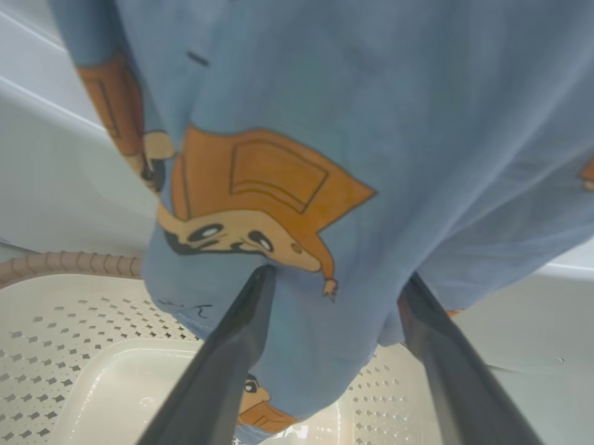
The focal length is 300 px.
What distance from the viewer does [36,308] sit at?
19.5 cm

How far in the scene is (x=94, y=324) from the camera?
23.4 centimetres

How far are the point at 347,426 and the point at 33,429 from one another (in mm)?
255

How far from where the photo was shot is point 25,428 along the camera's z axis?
0.684 feet

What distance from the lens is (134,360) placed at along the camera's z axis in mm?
251

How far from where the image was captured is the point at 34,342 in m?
0.214

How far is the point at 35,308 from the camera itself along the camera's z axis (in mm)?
195

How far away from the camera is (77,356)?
0.773 ft

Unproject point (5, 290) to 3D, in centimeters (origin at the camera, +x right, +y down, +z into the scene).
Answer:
(-15.8, 3.7, 17.1)

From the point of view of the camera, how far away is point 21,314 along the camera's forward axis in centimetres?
19.1

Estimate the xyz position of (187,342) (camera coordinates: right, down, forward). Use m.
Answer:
(-0.092, 0.102, 0.261)

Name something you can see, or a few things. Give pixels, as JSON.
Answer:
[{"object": "clothes", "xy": [426, 124]}]
